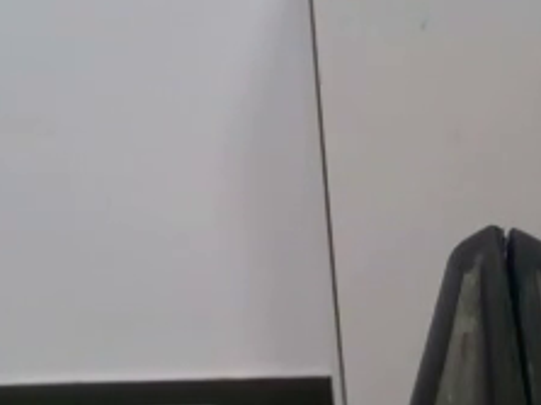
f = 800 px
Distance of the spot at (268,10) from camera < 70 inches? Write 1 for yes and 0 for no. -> 1
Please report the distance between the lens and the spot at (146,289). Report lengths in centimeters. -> 95.8 centimeters.
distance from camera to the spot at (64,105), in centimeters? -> 83.7 centimeters.
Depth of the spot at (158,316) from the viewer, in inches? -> 38.5 inches.
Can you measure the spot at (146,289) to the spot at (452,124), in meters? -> 0.506 meters.
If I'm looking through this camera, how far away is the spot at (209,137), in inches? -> 33.1 inches.
